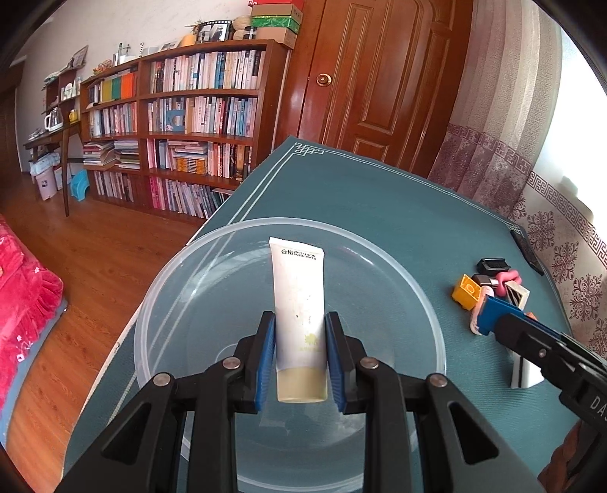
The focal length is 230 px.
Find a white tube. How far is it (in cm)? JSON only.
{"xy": [298, 300], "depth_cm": 11.7}
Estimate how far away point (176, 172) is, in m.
1.206
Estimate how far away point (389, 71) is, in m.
0.787
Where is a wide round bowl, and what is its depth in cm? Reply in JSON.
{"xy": [425, 303], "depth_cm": 17.7}
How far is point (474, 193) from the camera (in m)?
0.564
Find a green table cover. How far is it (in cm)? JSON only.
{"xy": [379, 197], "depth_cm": 38.2}
